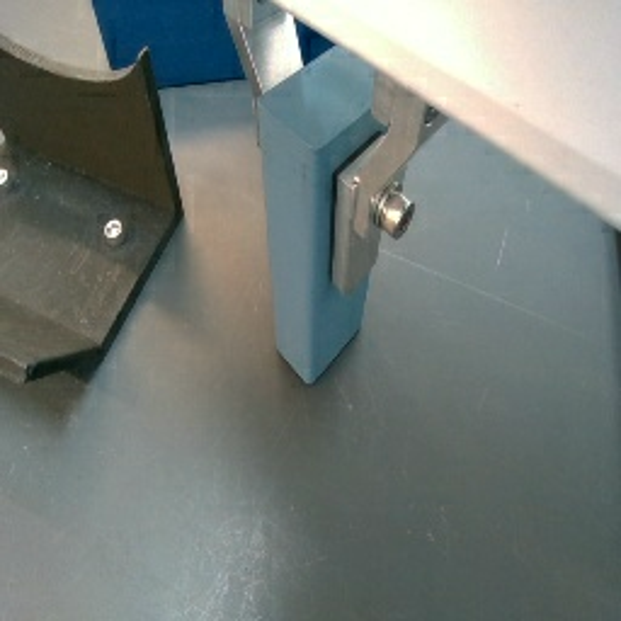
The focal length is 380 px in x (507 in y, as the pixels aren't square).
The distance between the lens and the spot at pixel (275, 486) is 6 inches.
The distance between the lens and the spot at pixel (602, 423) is 7 inches.
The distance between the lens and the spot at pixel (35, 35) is 11 inches.
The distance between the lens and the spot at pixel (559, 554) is 6 inches.
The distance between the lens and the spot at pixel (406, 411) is 7 inches.
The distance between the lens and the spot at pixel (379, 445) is 7 inches.
